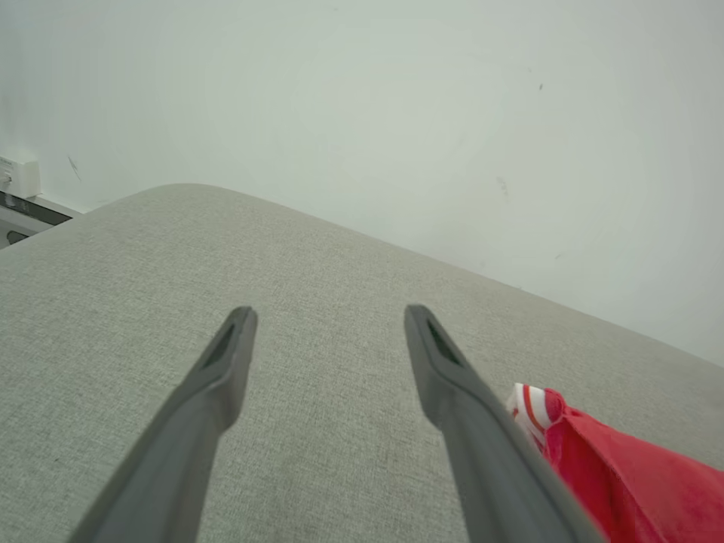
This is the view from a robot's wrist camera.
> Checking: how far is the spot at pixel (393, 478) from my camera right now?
199 mm.
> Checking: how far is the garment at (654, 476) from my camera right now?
186 mm.
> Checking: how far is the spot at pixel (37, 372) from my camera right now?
173 mm.
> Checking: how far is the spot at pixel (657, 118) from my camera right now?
611 mm.
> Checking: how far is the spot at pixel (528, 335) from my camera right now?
360 mm.
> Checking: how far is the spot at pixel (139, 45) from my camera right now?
620 mm.
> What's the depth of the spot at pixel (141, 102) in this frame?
670 mm.
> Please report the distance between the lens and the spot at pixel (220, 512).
160 mm.
